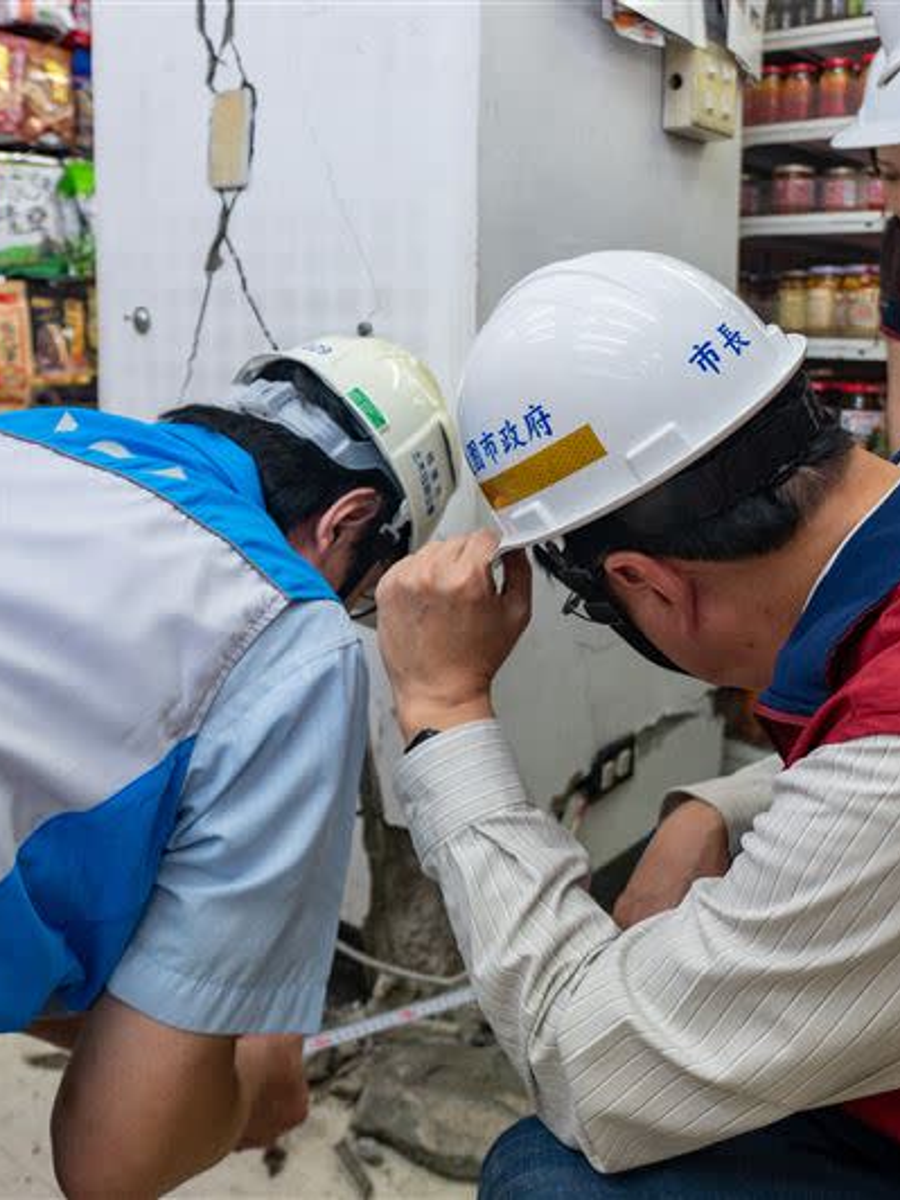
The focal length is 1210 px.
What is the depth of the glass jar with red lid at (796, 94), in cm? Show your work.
Edge pixels: (796, 62), (796, 120)
Real size ≈ 13.4 cm
Size in pixels = 120 − 62 = 58 px
Depth = focal length × real size / size in pixels = 1210 × 13.4 / 58 = 279.6 cm
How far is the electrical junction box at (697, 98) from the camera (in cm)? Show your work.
Edge pixels: (701, 47), (701, 143)
Real size ≈ 18.5 cm
Size in pixels = 143 − 47 = 96 px
Depth = focal length × real size / size in pixels = 1210 × 18.5 / 96 = 233.2 cm
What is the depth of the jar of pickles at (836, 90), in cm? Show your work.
Edge pixels: (839, 56), (839, 117)
Real size ≈ 13.6 cm
Size in pixels = 117 − 56 = 61 px
Depth = focal length × real size / size in pixels = 1210 × 13.6 / 61 = 269.8 cm
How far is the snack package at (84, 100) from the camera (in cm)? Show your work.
Edge pixels: (82, 46), (85, 153)
Real size ≈ 33.0 cm
Size in pixels = √((85 − 82)² + (153 − 46)²) = 107 px
Depth = focal length × real size / size in pixels = 1210 × 33.0 / 107 = 373.2 cm
